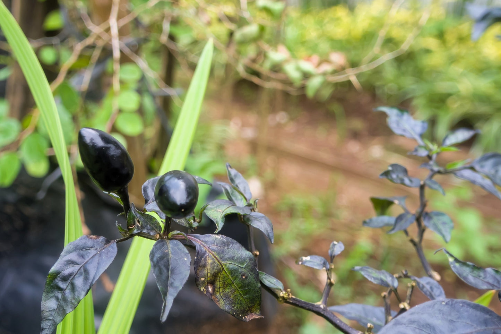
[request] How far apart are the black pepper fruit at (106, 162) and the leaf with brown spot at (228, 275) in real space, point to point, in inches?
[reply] About 2.0 inches.
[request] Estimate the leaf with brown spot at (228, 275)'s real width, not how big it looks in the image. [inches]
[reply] About 0.8 inches.
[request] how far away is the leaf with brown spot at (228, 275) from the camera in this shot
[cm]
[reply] About 12.6 centimeters.
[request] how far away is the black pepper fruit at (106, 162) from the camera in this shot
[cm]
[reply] About 11.6 centimeters.
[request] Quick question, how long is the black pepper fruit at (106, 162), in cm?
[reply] About 2.7 centimeters.
